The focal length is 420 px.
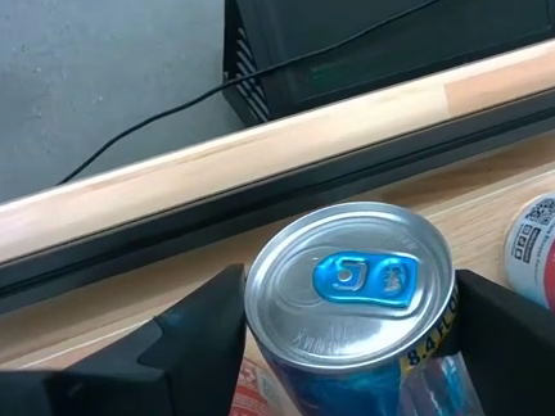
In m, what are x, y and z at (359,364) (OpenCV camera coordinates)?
(0.016, 0.031, 0.080)

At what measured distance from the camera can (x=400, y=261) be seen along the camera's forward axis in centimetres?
9.3

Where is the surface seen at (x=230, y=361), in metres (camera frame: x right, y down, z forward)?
(-0.010, 0.033, 0.089)

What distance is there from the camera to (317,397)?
87 millimetres

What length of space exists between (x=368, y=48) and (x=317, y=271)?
510 millimetres

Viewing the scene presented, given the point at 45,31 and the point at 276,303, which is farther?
the point at 45,31

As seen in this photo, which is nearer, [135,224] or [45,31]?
[135,224]

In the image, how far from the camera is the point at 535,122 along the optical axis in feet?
0.658

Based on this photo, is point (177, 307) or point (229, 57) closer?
point (177, 307)

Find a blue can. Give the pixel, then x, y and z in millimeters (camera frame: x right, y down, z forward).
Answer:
(350, 280), at (17, 16, 93)

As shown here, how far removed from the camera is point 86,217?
7.81 inches

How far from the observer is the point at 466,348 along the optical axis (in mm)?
90

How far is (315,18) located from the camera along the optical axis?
0.529 meters

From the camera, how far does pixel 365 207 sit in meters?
0.107

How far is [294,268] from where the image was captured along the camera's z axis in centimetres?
10.0

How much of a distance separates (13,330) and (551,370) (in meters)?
0.225

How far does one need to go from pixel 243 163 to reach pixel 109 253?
0.073m

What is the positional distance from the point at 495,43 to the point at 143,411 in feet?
2.143
